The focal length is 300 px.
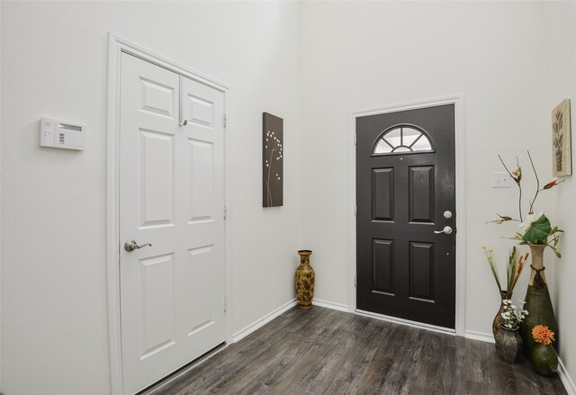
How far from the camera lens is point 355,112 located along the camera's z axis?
3.11 m

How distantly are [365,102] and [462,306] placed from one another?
211 centimetres

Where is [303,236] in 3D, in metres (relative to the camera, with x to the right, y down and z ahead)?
(0.18, 0.45, 3.46)

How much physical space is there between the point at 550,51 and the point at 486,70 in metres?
0.41

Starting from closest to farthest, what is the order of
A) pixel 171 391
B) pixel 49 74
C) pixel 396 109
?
pixel 49 74 → pixel 171 391 → pixel 396 109

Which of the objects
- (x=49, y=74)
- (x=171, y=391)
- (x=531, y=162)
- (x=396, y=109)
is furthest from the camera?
(x=396, y=109)

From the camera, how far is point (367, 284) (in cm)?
305

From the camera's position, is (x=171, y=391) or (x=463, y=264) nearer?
(x=171, y=391)

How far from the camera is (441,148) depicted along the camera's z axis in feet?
8.75

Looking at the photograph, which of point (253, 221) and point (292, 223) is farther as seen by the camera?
point (292, 223)

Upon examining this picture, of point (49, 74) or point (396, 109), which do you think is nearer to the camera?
point (49, 74)

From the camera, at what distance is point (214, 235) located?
2338 mm

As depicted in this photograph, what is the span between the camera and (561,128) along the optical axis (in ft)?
6.42

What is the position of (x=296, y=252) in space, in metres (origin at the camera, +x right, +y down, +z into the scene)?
(0.10, 0.62, 3.40)

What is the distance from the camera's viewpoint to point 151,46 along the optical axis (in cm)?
188

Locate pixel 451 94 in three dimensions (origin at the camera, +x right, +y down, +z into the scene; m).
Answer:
(1.44, -0.91, 2.64)

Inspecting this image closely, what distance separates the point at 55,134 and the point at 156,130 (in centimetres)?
56

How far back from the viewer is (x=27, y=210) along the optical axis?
4.46 feet

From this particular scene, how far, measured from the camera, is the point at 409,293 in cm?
283

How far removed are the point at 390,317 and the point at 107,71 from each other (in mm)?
3012

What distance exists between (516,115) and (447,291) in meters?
1.57

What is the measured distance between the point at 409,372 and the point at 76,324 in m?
2.07

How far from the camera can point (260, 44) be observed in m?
2.85
